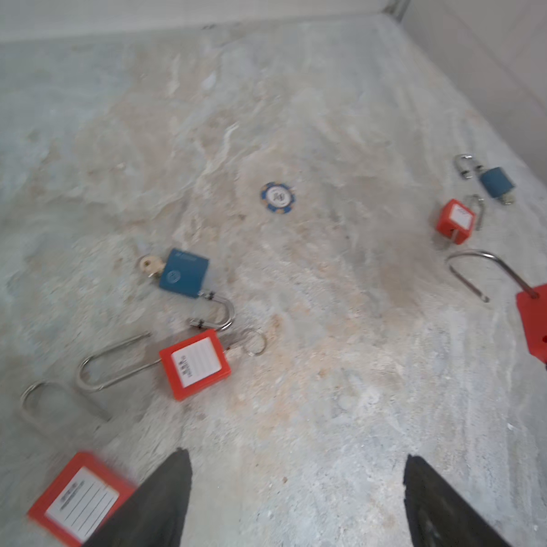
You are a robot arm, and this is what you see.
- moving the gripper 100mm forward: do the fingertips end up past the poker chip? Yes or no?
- no
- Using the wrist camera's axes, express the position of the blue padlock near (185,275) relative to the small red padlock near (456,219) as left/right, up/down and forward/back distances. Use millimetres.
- 304mm to the left, 72mm down, 122mm back
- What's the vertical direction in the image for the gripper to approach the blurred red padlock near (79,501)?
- down
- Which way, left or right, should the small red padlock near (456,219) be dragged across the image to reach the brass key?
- left
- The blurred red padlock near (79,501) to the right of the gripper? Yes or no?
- no
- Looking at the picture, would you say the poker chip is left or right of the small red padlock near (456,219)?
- left
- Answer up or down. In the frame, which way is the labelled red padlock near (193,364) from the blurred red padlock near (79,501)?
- up
